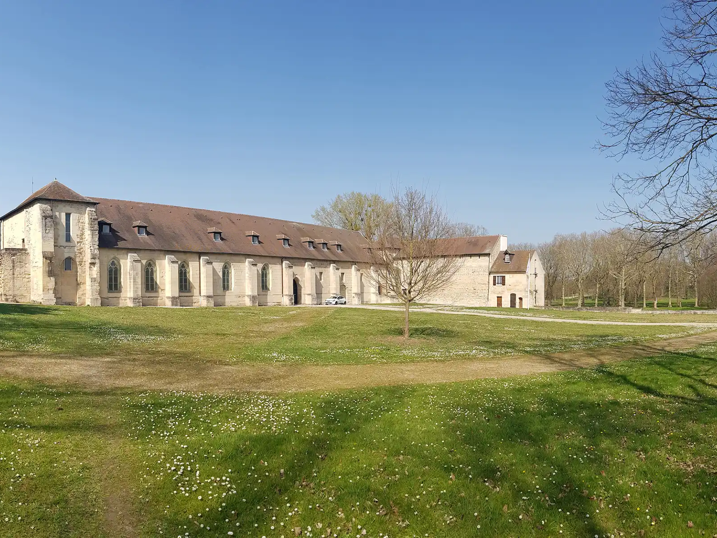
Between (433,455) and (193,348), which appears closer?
(433,455)

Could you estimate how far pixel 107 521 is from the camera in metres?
6.74

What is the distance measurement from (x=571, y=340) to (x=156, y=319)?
25666 millimetres

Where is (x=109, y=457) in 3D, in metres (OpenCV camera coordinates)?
(-4.21, 3.19, 8.39)

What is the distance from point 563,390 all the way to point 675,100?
7538 millimetres

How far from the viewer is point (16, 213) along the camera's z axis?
155 ft

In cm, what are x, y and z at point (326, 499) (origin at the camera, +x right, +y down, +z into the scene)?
(-49, 358, 775)

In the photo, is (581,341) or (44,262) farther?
(44,262)

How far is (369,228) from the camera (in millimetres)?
30493

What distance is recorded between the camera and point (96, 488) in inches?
293

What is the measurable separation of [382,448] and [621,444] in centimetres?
455

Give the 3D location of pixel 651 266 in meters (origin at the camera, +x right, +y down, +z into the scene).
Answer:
(31.38, -0.26, 53.82)

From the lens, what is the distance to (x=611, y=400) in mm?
12374

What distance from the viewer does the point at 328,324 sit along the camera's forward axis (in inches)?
1349

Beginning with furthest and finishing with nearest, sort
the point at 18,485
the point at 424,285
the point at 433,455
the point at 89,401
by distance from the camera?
the point at 424,285 > the point at 89,401 > the point at 433,455 > the point at 18,485

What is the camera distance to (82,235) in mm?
44699

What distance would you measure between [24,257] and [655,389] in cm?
4850

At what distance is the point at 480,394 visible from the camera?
1300 centimetres

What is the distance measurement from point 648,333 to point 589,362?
50.2 feet

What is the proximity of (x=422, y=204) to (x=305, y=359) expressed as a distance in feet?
36.4

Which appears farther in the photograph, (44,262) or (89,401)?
(44,262)

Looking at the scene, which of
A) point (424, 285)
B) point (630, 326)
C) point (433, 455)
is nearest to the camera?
point (433, 455)

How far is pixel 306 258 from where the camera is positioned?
60965 millimetres
